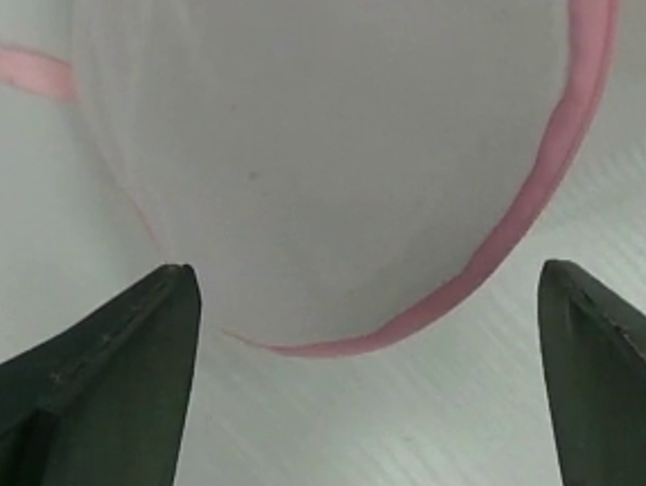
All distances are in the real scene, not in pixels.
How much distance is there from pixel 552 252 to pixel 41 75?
144 millimetres

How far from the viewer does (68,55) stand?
0.23 meters

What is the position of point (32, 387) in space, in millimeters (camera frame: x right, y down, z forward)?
(-30, 15, 94)

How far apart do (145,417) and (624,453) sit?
0.197ft

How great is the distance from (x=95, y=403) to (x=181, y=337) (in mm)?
40

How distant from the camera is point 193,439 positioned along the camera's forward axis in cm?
23.4

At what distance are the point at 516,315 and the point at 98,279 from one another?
4.37 inches

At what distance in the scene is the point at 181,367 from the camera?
0.14 m

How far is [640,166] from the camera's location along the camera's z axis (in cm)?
24.0

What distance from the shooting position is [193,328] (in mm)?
148

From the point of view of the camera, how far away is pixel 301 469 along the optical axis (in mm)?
235

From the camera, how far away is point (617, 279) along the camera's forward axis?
0.24m

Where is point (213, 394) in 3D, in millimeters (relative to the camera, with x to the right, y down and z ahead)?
(-28, 39, 234)

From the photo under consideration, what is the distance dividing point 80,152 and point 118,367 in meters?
0.14

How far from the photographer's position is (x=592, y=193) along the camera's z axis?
240mm

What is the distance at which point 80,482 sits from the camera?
0.09 metres

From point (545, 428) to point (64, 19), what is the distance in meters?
0.17

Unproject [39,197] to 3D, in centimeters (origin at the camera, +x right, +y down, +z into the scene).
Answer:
(-7.3, -1.2, 23.1)
